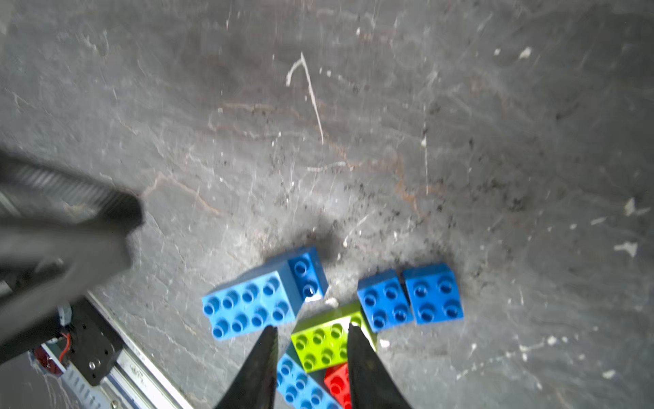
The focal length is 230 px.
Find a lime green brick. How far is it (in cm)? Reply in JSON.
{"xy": [318, 337], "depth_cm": 18.0}
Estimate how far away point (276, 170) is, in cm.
20.0
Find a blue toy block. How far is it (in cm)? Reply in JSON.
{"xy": [385, 303], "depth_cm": 16.8}
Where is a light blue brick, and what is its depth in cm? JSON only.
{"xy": [257, 301], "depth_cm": 15.1}
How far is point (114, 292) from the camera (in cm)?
26.4
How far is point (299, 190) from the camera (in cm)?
19.7
